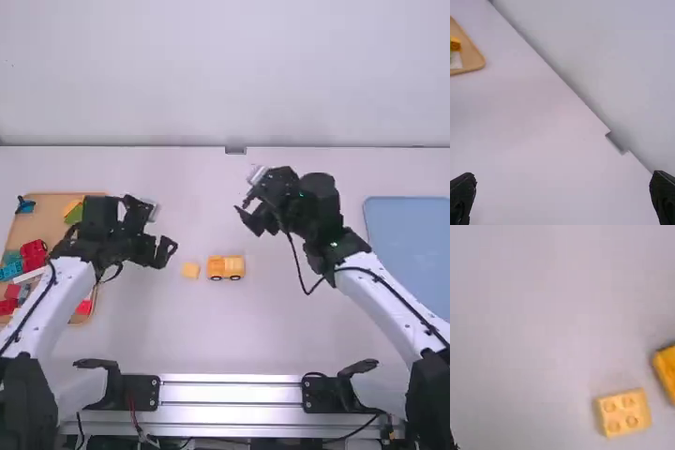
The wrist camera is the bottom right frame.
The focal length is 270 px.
So how far away from us is the small loose yellow block seen at (x=623, y=412) in this picture, in millimeters? No need to be exact.
Answer: 224
Would you say the small loose yellow block seen at (x=623, y=412) is left or right of the gripper?
Answer: right
